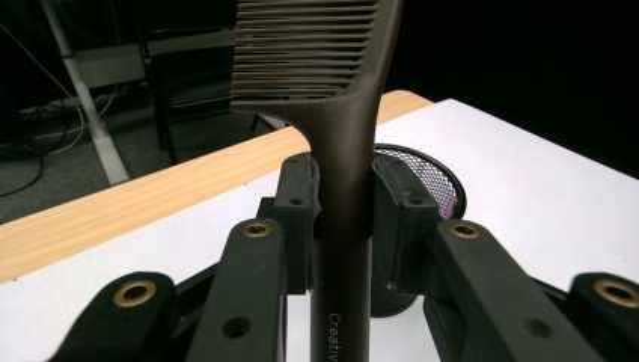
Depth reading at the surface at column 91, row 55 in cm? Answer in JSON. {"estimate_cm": 127.4}
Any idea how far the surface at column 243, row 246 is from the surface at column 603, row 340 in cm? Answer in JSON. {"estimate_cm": 6.7}
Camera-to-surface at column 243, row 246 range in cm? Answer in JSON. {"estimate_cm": 6.8}
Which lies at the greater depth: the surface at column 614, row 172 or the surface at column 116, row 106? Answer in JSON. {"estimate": "surface at column 116, row 106"}
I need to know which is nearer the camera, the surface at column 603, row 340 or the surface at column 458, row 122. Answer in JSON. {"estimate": "surface at column 603, row 340"}
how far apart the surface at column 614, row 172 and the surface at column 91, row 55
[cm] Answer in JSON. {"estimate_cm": 161.2}
